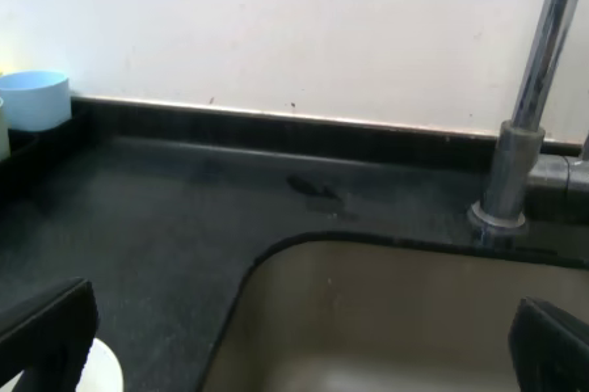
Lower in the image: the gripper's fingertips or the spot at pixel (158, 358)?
the spot at pixel (158, 358)
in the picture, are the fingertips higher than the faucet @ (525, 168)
no
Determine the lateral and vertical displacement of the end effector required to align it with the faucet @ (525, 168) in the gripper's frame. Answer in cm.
right: 19.3 cm and down: 11.2 cm
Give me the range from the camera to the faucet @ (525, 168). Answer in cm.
approximately 38.3 cm
